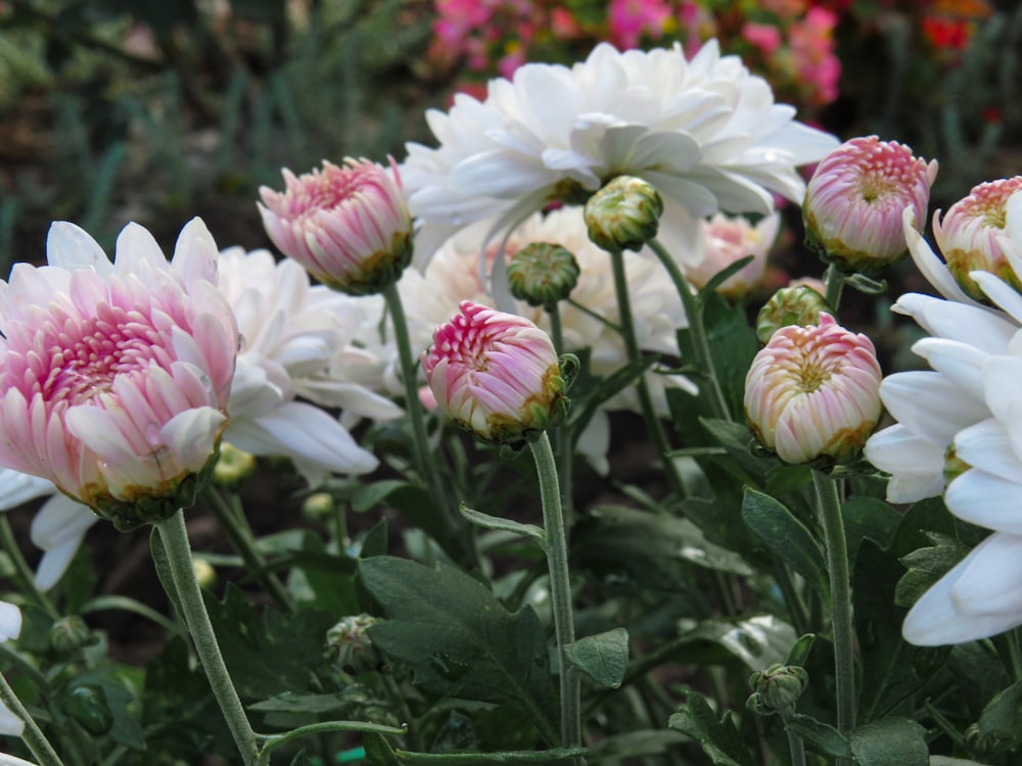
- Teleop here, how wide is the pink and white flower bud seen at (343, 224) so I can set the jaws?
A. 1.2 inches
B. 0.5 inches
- A
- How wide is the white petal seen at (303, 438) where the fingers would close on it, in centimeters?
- 1.0 centimeters.
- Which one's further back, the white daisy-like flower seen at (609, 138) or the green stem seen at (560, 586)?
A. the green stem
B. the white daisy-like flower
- B
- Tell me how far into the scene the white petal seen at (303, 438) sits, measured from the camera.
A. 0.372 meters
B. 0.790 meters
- A
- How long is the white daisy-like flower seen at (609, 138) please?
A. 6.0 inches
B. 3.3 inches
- B
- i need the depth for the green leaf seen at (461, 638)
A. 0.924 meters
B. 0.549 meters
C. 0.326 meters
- C
